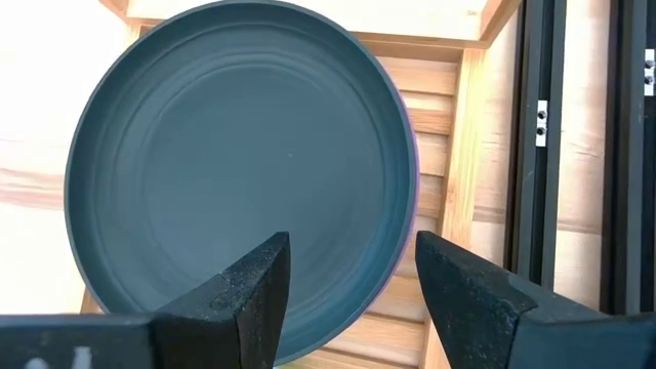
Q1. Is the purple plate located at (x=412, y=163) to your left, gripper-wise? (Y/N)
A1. N

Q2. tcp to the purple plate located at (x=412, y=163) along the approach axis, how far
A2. ~62 mm

